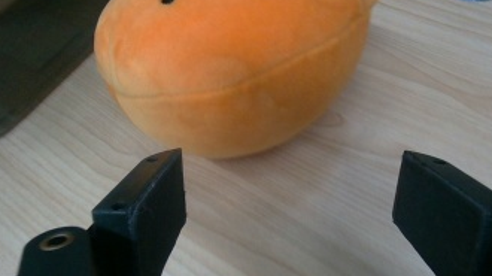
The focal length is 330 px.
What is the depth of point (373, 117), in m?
0.208
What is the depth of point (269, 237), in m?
0.181
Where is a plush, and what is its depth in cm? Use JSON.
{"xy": [228, 52], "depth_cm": 12.7}
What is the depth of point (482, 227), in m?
0.068
